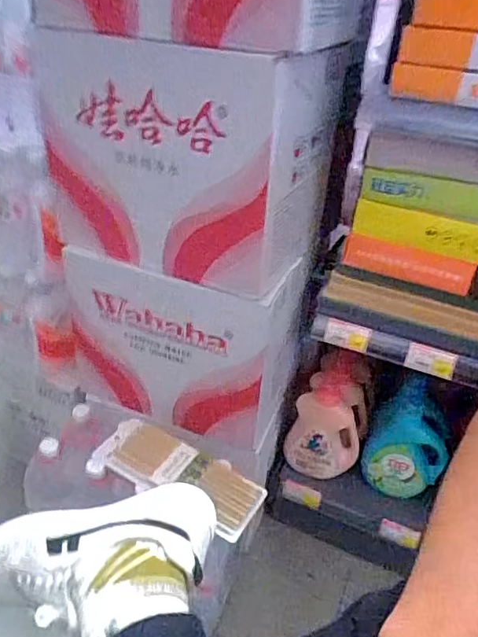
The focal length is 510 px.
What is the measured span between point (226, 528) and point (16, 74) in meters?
0.742

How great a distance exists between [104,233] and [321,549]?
2.539 ft

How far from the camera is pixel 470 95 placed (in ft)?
2.108

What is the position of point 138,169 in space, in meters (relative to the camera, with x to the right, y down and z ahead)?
(-0.139, -0.207, 0.705)

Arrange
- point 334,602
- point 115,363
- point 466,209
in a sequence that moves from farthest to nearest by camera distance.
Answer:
1. point 334,602
2. point 115,363
3. point 466,209

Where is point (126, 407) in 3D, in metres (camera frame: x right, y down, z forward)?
(-0.214, 0.170, 0.966)

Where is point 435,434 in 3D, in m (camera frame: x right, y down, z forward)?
(0.378, 0.224, 0.977)

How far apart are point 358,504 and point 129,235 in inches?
27.50

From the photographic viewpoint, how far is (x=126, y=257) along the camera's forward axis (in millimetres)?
785

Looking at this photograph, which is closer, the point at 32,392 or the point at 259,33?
the point at 259,33

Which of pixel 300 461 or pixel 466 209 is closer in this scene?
pixel 466 209

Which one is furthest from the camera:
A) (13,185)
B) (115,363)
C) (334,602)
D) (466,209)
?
(334,602)

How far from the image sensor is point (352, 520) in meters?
1.026

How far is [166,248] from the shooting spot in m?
0.755

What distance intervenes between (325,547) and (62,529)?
0.698 m

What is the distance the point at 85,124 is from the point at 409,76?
43.8 centimetres

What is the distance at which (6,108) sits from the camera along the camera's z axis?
2.626ft

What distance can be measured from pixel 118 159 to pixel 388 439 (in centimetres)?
71.6

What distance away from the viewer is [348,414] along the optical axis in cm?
100.8

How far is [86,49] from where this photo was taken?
2.252 feet

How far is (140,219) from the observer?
0.742 m

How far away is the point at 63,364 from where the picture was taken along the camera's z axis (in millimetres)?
999

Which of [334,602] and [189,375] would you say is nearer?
[189,375]
